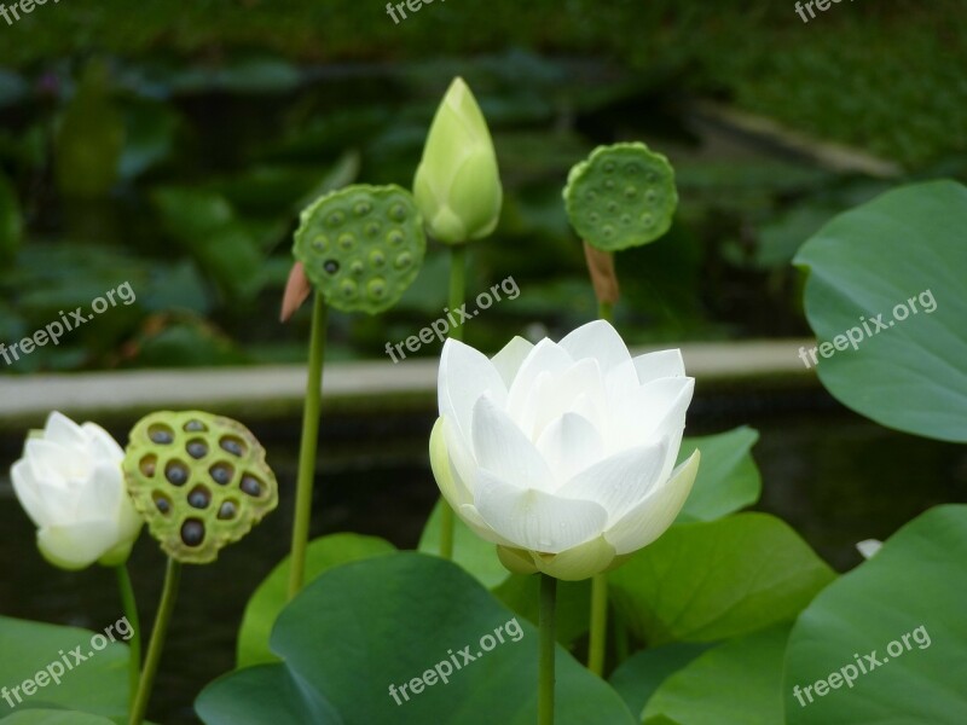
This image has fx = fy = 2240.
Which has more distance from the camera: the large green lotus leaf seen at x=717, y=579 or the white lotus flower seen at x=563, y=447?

The large green lotus leaf

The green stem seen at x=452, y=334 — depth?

156.5 centimeters

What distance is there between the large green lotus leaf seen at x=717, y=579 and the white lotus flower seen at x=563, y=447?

47.4 centimeters

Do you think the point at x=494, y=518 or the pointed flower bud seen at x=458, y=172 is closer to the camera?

The point at x=494, y=518

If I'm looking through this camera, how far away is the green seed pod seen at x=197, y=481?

142.3 centimeters

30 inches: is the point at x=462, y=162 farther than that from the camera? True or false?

True

